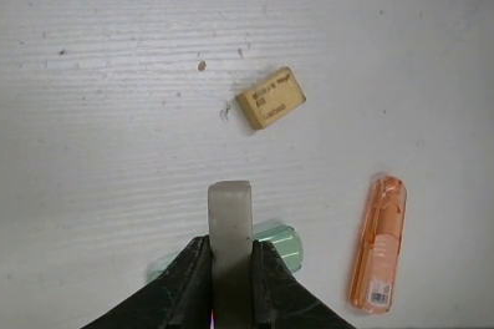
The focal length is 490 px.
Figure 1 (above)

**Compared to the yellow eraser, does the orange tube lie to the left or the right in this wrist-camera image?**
right

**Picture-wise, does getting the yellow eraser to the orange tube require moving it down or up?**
down

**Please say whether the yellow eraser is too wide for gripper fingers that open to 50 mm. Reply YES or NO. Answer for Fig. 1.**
NO

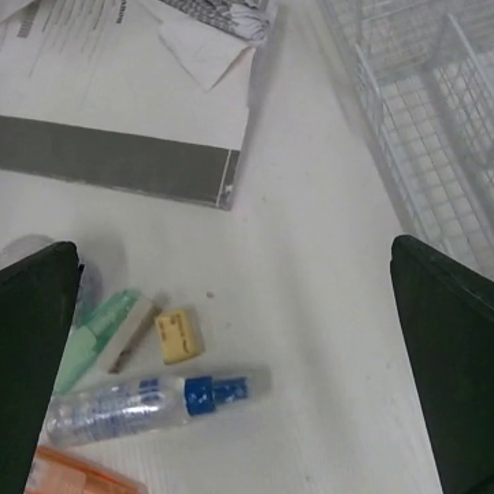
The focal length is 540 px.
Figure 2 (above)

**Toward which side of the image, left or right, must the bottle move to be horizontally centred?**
right

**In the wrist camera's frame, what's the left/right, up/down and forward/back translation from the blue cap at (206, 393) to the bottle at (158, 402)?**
left 29 mm, down 6 mm and back 1 mm

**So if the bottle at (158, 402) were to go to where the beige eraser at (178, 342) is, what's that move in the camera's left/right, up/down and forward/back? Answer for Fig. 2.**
right 9 mm, up 29 mm and forward 27 mm

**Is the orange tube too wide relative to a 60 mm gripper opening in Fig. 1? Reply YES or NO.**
NO

